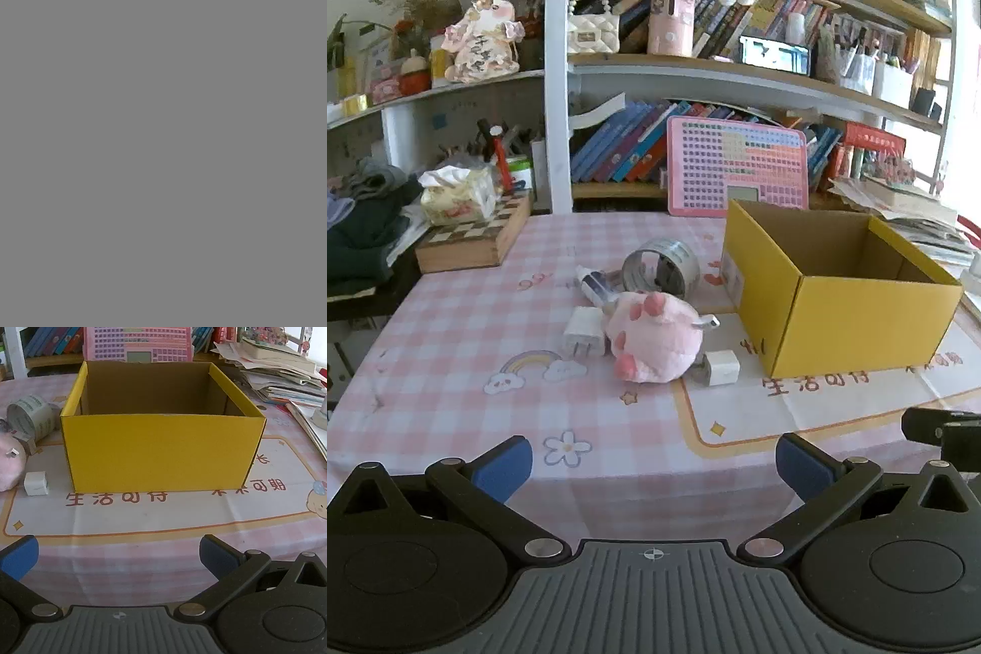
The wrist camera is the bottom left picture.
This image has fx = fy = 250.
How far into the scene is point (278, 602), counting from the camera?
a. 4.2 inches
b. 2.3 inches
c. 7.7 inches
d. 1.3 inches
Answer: b.
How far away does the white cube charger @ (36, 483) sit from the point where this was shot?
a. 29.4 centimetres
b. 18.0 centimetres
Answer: a.
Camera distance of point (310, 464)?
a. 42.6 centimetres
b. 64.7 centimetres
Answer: a.
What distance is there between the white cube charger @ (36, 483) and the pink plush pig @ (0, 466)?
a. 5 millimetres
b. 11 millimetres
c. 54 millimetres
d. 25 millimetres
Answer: c.
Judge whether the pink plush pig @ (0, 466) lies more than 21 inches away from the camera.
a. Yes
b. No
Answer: b.
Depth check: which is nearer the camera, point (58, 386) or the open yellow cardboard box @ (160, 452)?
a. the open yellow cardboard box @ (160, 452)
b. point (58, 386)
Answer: a.
